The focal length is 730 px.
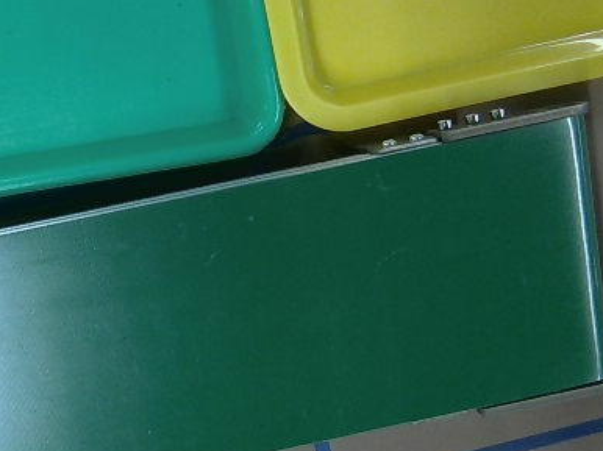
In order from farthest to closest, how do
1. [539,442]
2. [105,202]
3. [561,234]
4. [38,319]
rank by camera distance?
[539,442] → [105,202] → [561,234] → [38,319]

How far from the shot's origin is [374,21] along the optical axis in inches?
17.16

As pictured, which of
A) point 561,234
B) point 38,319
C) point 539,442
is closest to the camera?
point 38,319

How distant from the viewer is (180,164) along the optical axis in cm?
41.0

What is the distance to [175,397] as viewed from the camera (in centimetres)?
38.6

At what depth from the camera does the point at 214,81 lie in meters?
0.427

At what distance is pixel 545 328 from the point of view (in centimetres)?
41.0

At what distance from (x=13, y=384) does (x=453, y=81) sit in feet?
0.970

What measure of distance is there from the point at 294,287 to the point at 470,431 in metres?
0.189

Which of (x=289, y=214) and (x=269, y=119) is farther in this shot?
(x=269, y=119)

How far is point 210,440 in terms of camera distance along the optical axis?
0.393 metres

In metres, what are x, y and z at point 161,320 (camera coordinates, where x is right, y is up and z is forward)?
(-0.074, -0.050, 0.379)

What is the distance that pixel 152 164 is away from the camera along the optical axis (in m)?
0.407

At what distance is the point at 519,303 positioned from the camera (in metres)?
0.405

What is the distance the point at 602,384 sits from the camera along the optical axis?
1.374ft

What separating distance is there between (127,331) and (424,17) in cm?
25.0

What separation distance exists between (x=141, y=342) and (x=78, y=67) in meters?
0.164

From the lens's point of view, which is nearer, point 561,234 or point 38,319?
point 38,319

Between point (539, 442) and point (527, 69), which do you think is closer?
point (527, 69)

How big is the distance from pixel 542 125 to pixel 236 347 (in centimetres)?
19.7

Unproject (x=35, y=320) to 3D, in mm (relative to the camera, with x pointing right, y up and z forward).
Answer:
(-139, -50, 369)

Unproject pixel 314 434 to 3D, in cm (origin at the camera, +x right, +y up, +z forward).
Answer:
(0.7, -11.5, 39.9)

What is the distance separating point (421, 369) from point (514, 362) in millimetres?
52
